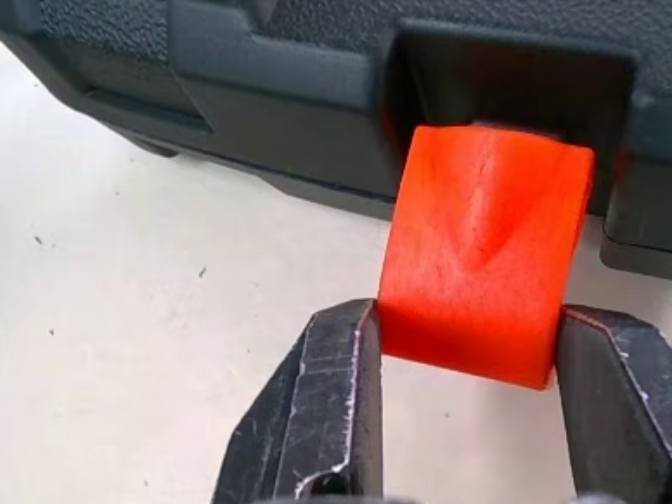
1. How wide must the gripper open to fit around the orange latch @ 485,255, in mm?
27 mm
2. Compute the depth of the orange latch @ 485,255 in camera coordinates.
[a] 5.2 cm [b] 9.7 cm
b
